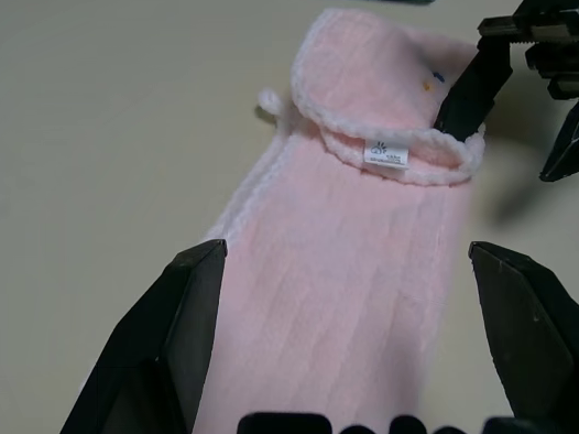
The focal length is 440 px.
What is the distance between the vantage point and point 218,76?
366 mm

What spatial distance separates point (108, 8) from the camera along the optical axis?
48.5 cm

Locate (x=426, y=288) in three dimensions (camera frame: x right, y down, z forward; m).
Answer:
(0.068, 0.035, 0.213)

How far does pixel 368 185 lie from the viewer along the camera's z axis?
0.832 ft

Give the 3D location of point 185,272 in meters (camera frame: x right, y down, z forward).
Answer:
(-0.023, 0.013, 0.099)

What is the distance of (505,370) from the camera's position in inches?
3.74

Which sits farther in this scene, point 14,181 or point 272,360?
point 14,181

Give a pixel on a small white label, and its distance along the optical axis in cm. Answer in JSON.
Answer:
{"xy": [386, 153], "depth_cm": 25.5}

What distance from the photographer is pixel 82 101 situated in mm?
350

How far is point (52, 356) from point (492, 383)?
0.20 m

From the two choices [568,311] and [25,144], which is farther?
[25,144]

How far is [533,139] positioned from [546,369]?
0.26 m

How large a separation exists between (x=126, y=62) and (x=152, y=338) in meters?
0.37

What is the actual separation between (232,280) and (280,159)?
0.10 meters

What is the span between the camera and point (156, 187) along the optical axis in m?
0.28

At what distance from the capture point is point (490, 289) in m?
0.11

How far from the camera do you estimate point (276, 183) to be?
263 mm
